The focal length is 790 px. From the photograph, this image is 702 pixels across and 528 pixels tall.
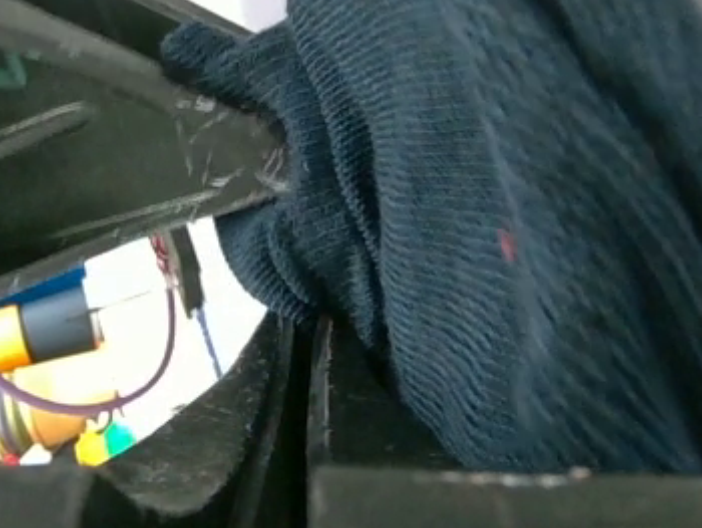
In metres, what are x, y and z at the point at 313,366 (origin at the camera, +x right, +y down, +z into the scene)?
(-0.005, 0.014, 0.112)

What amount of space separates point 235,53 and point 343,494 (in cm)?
10.3

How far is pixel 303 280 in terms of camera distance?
13.1cm

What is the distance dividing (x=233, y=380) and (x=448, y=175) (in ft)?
0.126

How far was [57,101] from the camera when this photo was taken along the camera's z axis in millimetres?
131

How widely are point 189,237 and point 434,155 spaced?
352mm

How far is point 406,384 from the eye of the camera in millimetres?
115

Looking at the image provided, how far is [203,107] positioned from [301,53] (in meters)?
0.019

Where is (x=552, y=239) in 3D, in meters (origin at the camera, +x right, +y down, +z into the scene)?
(0.020, -0.002, 0.078)

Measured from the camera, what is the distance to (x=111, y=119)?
5.13 inches

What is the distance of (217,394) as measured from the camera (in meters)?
0.099

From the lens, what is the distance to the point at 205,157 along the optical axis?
129 mm

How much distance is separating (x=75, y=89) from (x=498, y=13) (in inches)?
3.09

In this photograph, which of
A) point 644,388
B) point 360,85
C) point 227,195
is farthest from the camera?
point 227,195

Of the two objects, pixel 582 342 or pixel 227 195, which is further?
pixel 227 195

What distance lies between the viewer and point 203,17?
13.9 centimetres

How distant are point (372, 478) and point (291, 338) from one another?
0.295ft

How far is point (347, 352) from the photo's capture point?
11.7 cm

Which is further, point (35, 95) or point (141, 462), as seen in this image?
point (35, 95)

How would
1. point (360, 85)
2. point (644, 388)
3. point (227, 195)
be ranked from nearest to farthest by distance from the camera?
point (644, 388)
point (360, 85)
point (227, 195)

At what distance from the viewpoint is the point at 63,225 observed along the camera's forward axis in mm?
147

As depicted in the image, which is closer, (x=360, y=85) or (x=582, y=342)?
(x=582, y=342)

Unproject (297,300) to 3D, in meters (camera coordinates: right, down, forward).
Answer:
(-0.009, 0.006, 0.133)
